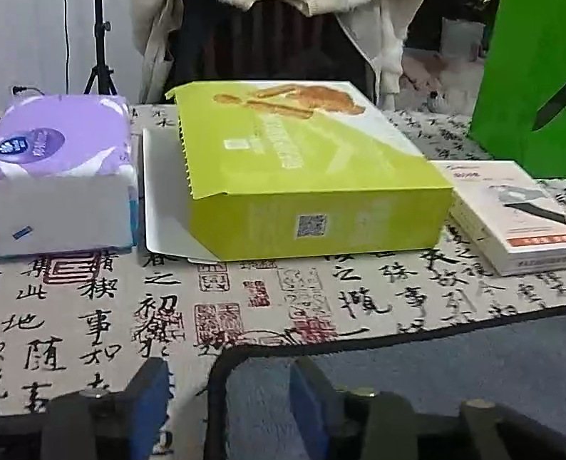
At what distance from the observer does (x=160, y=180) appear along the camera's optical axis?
1.310 feet

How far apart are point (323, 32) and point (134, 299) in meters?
1.087

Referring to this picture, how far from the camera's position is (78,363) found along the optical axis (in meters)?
0.249

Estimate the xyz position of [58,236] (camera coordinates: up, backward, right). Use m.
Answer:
(-0.004, -0.308, -0.138)

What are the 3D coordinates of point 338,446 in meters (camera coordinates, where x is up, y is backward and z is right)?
(-0.039, -0.090, 0.011)

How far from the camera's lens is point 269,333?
28.5 cm

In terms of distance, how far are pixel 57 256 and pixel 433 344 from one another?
234mm

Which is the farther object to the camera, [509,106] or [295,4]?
[295,4]

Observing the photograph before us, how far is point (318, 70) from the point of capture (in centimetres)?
128.3

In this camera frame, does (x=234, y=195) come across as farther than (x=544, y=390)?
Yes

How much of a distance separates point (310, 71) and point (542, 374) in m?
1.129

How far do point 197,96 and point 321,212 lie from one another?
17.4 cm

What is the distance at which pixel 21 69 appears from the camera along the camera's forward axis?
1.268 m

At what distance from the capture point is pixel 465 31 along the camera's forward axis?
3070 mm

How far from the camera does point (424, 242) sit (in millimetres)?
360

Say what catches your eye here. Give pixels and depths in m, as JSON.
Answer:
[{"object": "grey towel", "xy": [519, 391], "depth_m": 0.246}, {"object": "yellow-green box", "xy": [305, 177], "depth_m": 0.326}, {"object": "purple tissue pack", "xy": [55, 177], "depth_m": 0.286}]

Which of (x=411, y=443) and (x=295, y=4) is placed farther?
(x=295, y=4)

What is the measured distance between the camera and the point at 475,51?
3126 mm
